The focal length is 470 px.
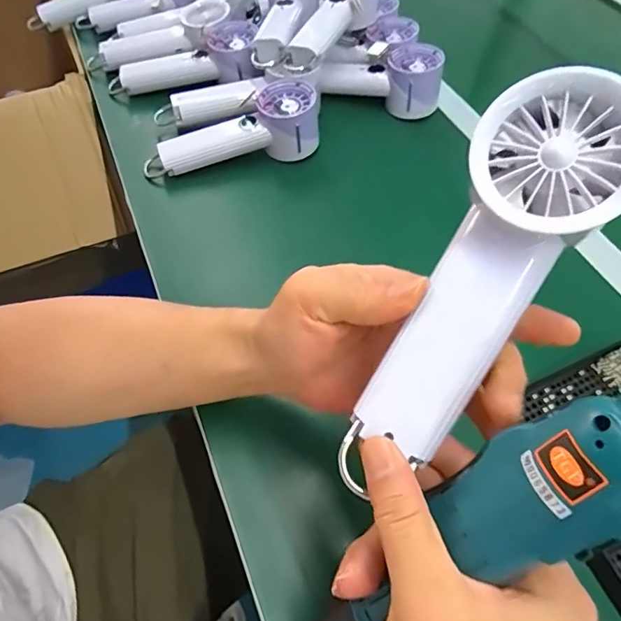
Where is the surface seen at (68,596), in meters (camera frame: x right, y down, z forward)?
(-0.213, 0.250, 0.411)

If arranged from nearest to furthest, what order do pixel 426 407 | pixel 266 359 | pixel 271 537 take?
pixel 426 407
pixel 266 359
pixel 271 537

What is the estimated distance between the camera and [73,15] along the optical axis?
0.651 metres

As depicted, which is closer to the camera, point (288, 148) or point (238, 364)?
point (238, 364)

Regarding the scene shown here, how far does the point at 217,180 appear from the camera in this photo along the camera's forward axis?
0.526 metres

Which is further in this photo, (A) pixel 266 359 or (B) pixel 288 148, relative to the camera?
(B) pixel 288 148

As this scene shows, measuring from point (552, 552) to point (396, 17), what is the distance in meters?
0.623

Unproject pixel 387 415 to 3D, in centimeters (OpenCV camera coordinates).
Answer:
(3.4, 4.7, 21.7)

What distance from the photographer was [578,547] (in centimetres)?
16.8

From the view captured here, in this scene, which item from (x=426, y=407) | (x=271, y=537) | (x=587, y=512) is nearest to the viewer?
(x=587, y=512)

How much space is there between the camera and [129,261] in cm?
65.3

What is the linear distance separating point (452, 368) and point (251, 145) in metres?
0.376

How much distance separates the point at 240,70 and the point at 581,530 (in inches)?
21.72

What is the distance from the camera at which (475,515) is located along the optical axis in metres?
0.190

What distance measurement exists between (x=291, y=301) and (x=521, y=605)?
0.513ft

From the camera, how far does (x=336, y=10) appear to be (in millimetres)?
531

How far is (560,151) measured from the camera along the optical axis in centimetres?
18.3

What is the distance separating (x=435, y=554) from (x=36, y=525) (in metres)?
0.408

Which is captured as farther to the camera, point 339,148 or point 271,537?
point 339,148

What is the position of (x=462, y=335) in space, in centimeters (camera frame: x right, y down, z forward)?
(6.5, 1.0, 20.7)

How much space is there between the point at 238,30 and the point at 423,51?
0.743ft

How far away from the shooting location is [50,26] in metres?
0.653

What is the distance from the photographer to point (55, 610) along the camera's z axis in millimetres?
391
